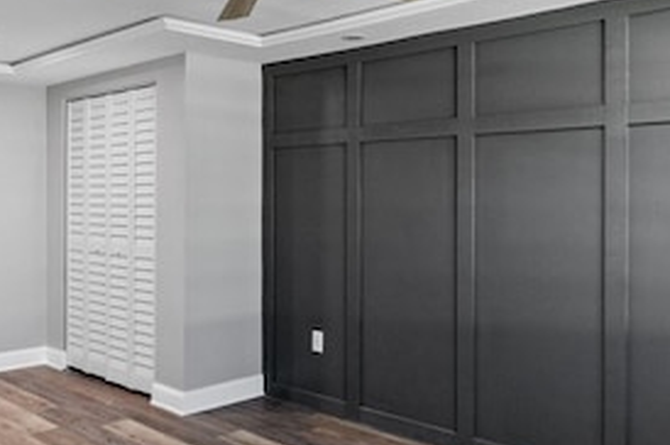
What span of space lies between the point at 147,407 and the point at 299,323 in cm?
114

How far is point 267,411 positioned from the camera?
4.88 m

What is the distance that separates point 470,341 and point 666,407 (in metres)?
1.03

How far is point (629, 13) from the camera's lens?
3.51 metres

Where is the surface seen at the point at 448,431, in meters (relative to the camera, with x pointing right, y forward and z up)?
(0.62, 4.25, -1.16)

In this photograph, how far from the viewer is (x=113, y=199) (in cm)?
543

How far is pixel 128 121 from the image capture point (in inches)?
208

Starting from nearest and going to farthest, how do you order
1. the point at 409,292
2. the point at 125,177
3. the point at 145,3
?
the point at 145,3
the point at 409,292
the point at 125,177

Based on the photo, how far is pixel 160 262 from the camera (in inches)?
196

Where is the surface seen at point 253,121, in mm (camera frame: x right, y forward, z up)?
(-578, 5194, 706)

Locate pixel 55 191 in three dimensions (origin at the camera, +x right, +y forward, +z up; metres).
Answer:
(-2.29, 6.04, 0.25)

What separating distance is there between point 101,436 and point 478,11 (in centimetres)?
313

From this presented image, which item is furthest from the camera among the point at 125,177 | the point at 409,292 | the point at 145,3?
the point at 125,177

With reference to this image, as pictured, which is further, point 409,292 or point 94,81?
point 94,81

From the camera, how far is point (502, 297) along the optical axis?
159 inches

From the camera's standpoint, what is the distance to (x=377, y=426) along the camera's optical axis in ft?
15.1

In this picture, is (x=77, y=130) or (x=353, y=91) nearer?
(x=353, y=91)

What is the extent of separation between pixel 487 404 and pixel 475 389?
0.10 metres

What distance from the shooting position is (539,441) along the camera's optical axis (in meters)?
3.89

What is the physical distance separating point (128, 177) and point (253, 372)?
1633 mm

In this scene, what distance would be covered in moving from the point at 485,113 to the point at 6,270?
13.1ft

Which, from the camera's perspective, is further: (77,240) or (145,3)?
(77,240)

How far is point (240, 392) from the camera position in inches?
202
